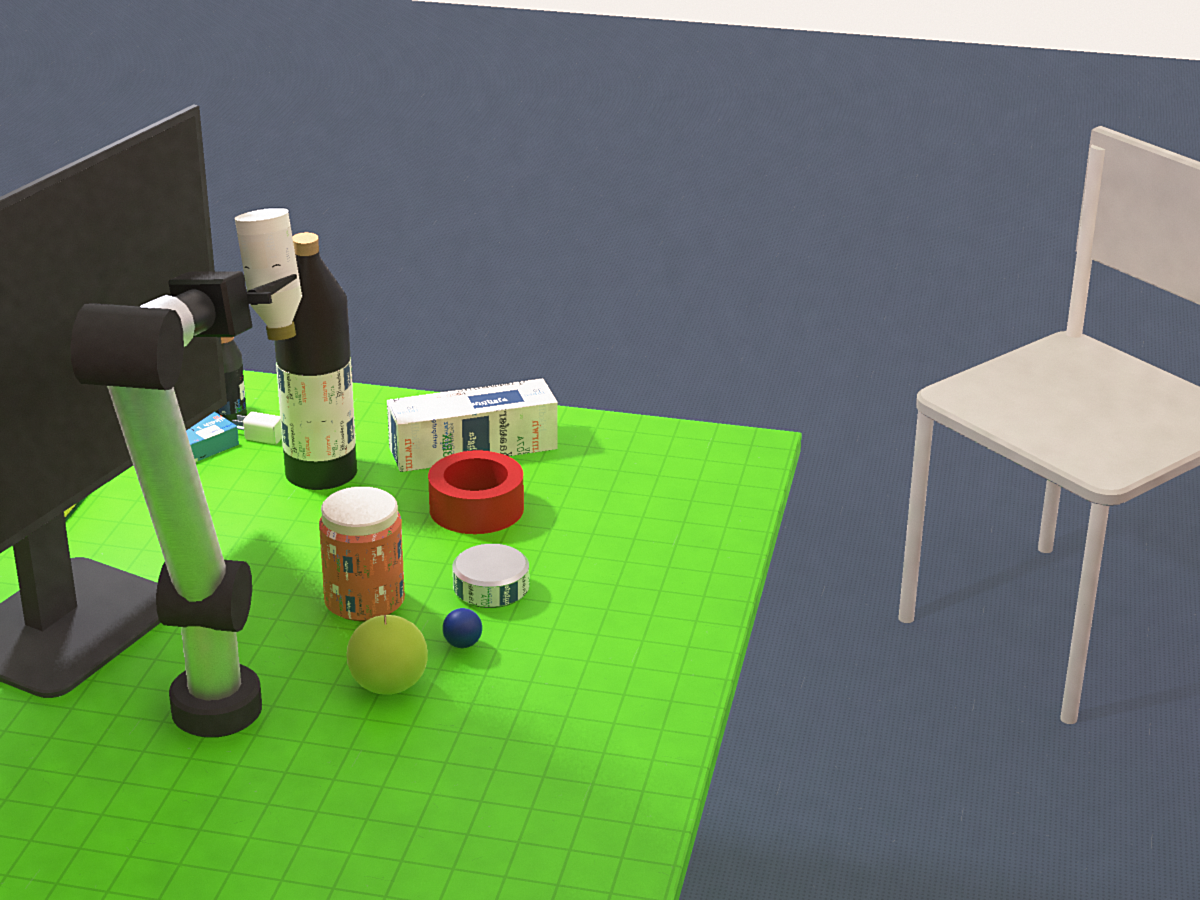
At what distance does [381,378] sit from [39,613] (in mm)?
2383

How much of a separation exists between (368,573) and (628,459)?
46.3 centimetres

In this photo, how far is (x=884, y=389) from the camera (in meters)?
4.549

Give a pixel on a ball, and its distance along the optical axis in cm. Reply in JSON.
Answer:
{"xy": [462, 628], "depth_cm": 220.1}

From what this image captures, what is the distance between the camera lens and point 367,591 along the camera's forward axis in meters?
2.244

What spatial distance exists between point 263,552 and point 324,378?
0.217 m

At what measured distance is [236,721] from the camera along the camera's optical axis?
2.086 meters

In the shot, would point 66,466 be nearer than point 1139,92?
Yes

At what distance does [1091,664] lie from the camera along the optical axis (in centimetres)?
366.5

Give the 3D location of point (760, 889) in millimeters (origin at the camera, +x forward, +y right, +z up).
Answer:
(3154, 243, -665)

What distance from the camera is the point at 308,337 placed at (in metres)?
2.407

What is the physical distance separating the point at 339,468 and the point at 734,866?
106.4 cm

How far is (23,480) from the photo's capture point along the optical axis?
212.8 centimetres

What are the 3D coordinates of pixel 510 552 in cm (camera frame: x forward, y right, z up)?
(232.7, -10.0, -11.4)

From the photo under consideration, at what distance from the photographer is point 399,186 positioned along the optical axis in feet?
18.103

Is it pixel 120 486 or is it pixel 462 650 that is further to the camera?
pixel 120 486

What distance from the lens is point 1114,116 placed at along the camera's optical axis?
6005mm

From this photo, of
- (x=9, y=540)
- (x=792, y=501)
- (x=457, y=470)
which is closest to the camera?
(x=9, y=540)
